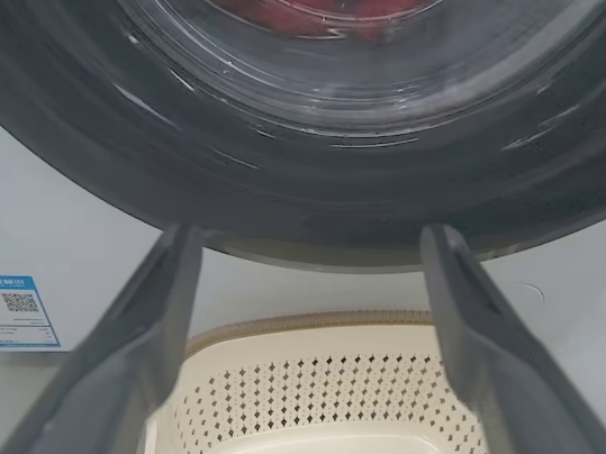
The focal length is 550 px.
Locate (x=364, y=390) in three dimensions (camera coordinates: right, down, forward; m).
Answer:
(0.053, 0.137, 0.489)

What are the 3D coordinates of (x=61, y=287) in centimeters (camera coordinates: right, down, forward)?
(-19.4, 4.8, 45.9)

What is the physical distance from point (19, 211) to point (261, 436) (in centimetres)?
26.6

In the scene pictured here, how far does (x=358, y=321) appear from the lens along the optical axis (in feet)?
1.446

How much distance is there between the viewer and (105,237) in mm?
419

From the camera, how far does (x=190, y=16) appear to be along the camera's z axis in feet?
1.086

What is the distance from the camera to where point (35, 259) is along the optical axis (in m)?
0.433

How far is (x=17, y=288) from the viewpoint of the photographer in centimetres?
45.9

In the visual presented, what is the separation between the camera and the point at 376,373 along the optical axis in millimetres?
472

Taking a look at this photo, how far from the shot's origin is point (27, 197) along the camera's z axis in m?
0.387

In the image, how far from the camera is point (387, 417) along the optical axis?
0.506 metres

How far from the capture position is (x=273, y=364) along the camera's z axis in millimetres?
446

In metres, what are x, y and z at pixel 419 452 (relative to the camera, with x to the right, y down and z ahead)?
(0.100, 0.191, 0.498)
